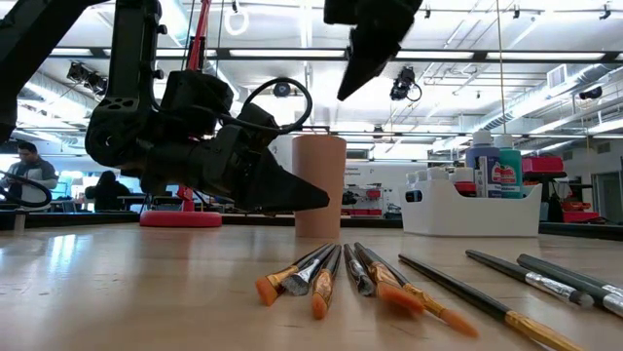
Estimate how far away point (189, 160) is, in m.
0.345
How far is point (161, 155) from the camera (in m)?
0.353
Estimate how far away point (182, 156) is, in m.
0.348
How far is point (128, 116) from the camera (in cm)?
34.6
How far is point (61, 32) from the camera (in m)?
0.407
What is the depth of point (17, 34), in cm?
37.2
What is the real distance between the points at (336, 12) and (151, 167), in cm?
30.0
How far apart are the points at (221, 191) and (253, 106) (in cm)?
13.0
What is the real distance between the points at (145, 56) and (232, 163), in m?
0.223
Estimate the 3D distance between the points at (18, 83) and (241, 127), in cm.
33.9
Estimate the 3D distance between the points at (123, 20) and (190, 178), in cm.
21.0
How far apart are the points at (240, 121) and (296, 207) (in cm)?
11.4
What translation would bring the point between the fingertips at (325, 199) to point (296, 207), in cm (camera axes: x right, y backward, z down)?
-3.2, -1.7, 1.0
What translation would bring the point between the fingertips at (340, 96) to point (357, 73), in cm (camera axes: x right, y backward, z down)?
1.9, 2.7, -2.1
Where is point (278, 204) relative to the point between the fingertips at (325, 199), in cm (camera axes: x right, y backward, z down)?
-4.8, 1.7, 0.4
